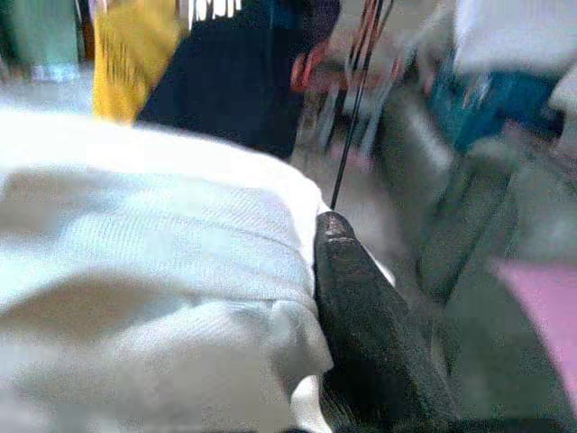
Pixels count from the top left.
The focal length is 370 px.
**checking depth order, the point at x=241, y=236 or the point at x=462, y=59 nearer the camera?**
the point at x=241, y=236

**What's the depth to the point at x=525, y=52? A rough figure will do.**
~89 centimetres

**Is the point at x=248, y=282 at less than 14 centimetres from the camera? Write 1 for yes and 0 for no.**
1

